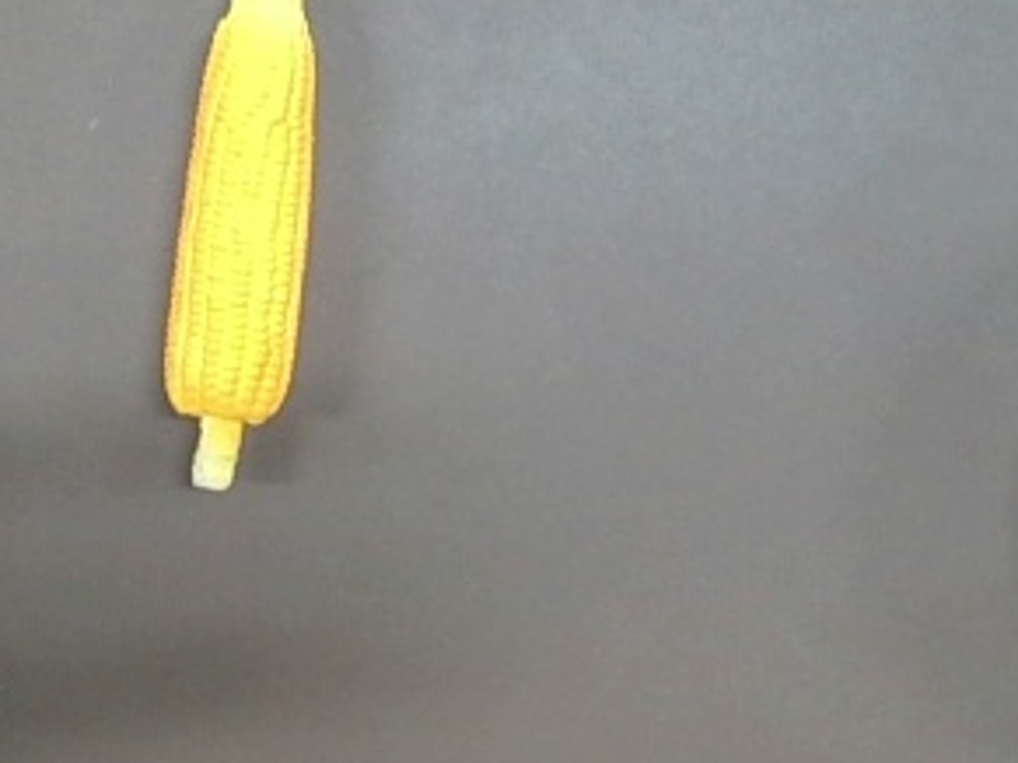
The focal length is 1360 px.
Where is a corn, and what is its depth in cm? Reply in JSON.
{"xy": [246, 225], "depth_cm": 49.5}
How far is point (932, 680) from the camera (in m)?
0.579
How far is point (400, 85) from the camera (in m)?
0.531
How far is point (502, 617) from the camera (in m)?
0.577
